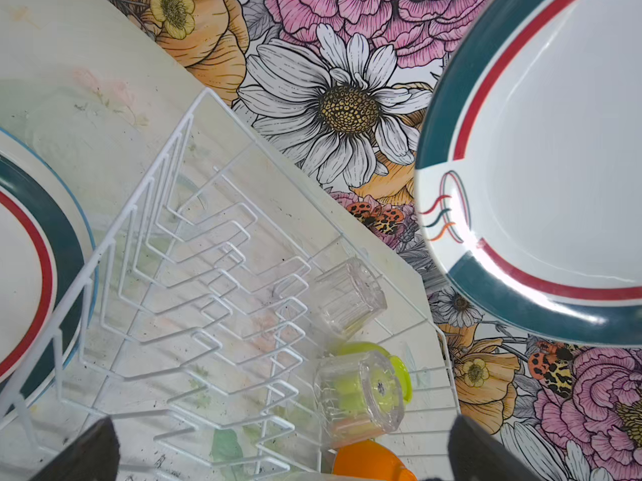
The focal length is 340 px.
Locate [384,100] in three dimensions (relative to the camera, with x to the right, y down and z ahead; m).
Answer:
(0.100, -0.213, 0.567)

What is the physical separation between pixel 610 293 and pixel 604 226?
1.46 inches

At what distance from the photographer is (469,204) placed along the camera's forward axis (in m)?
0.193

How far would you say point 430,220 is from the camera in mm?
188

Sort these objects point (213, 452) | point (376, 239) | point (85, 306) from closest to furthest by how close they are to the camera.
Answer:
point (85, 306), point (213, 452), point (376, 239)

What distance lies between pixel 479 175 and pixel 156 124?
0.351 meters

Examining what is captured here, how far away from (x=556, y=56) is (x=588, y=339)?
0.479 ft

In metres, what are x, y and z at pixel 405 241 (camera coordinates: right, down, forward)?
(0.205, 0.001, 0.868)

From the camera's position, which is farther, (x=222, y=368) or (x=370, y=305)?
(x=370, y=305)

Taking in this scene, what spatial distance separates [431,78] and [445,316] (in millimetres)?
606

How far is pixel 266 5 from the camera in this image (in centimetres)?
44.4

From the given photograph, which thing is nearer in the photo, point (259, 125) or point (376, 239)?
point (259, 125)

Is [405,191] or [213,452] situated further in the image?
[405,191]

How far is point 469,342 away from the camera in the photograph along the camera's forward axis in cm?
88.2

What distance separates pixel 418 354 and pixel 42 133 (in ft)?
2.289

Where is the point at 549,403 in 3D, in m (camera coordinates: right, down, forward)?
(0.462, 0.313, 0.739)

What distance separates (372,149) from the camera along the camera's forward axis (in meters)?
0.640

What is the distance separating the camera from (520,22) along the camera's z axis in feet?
0.485

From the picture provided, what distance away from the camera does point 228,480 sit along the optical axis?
28.1 centimetres

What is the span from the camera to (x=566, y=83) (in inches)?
6.60

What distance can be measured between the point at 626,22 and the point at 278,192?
0.428 meters

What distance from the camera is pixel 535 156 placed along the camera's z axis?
7.23 inches

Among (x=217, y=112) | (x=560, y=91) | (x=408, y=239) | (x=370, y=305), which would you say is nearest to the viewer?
(x=560, y=91)
